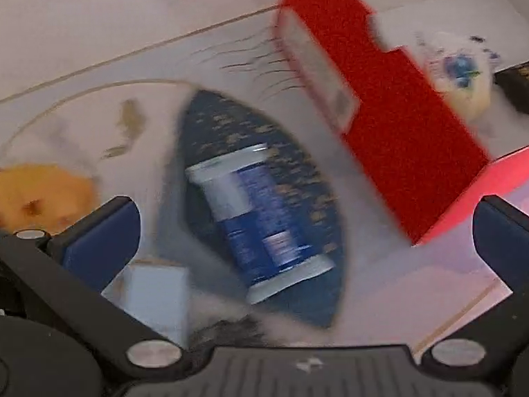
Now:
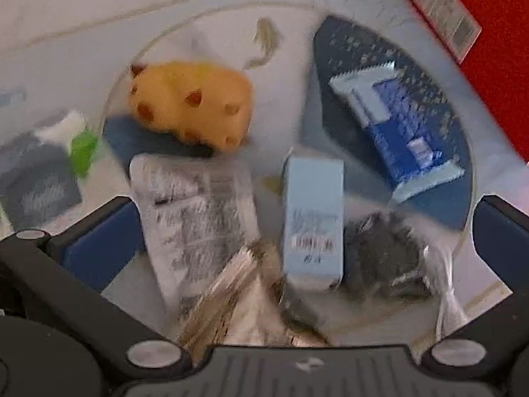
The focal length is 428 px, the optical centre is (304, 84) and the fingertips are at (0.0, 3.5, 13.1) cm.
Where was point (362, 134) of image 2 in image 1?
[219, 229]
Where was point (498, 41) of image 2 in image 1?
[374, 113]
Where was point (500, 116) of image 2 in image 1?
[386, 193]
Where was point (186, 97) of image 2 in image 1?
[24, 207]
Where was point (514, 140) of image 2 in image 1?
[401, 220]
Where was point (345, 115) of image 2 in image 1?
[205, 207]
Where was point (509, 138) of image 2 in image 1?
[396, 217]
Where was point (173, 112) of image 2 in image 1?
[17, 220]
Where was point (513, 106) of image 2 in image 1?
[395, 183]
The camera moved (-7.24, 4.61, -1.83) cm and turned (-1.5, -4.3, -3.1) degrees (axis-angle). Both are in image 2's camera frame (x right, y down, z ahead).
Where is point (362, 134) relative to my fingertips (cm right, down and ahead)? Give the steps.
Match in image 1: (219, 229)
Lens distortion: small
Corrected for the turn = (219, 229) rotated by (1.5, 4.3, 3.1) degrees = (245, 211)
Parallax in x = 245 − 362 = -117 px
Pixels from centre = 245 − 304 = -59 px
Depth = (focal length × move right − pixels from centre × move ahead) ÷ parallax = (428 × (-7.24) − (-59) × (-1.83)) ÷ (-117) = (-3098.72 − 107.97) ÷ (-117) = -3206.69 ÷ (-117) = 27.4 cm
Right of the camera = (x − centre x) × depth ÷ focal length = (362 − 304) × 27.4 ÷ 428 = 3.7 cm
Down from the camera = (y − centre y) × depth ÷ focal length = (134 − 84) × 27.4 ÷ 428 = 3.2 cm
Offset = (right, down, depth) − fingertips = (3.7, 3.2, 27.4) − (0.0, 3.5, 13.1) = (3.7, -0.3, 14.3) cm
Would the fingertips close on that exact spot? no
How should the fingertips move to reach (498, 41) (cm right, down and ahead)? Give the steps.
Match in image 1: (374, 113)
Lens distortion: too large to triangulate
Estimated depth ≈ 27.6 cm
Right of the camera ≈ 13.6 cm
Down from the camera ≈ -3.1 cm
Offset = (right, down, depth) − fingertips = (13.6, -3.1, 27.6) − (0.0, 3.5, 13.1) = (13.6, -6.6, 14.5) cm
Would the fingertips close on that exact spot? no
